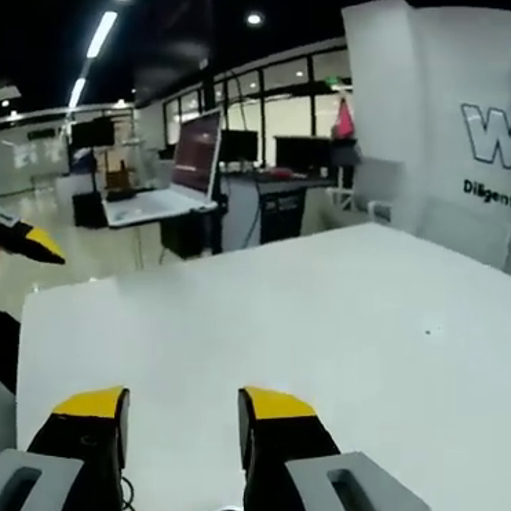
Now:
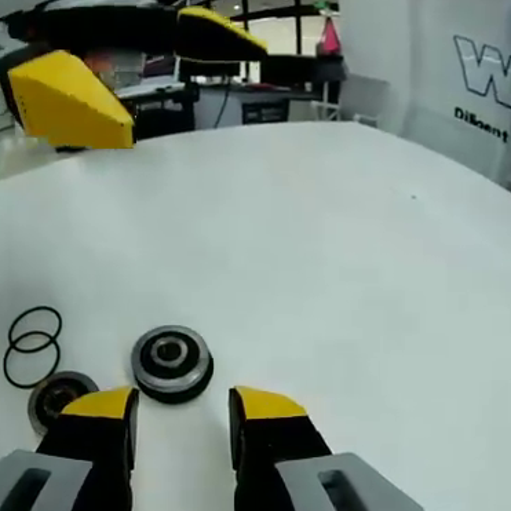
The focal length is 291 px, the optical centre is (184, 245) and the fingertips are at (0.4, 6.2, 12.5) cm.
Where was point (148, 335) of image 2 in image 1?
out of view
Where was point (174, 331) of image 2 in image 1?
[231, 509]
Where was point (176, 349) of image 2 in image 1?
out of view
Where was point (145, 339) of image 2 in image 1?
out of view
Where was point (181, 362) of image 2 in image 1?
out of view
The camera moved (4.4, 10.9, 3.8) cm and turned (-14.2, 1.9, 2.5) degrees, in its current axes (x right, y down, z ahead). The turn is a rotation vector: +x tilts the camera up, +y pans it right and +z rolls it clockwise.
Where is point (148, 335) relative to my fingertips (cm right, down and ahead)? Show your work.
Same point in image 1: out of view, so can't triangulate
Depth by eye ≈ 15.8 cm
Right of the camera ≈ -2.0 cm
Down from the camera ≈ 5.1 cm
From the fingertips = (right, down, depth) - fingertips = (-2.0, 5.1, 15.8) - (0.4, 6.2, 12.5) = (-2.4, -1.1, 3.3) cm
If I closed now, would that point be between the fingertips? no
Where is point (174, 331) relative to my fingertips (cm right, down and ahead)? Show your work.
Same point in image 1: (231, 509)
Lens distortion: too large to triangulate
Depth by eye ≈ 15.9 cm
Right of the camera = (x - centre x) · depth / focal length = (174 - 184) · 15.9 / 291 = -0.5 cm
Down from the camera = (y - centre y) · depth / focal length = (331 - 245) · 15.9 / 291 = 4.7 cm
From the fingertips = (right, down, depth) - fingertips = (-0.5, 4.7, 15.9) - (0.4, 6.2, 12.5) = (-0.9, -1.5, 3.4) cm
If I closed now, would that point be between the fingertips? no
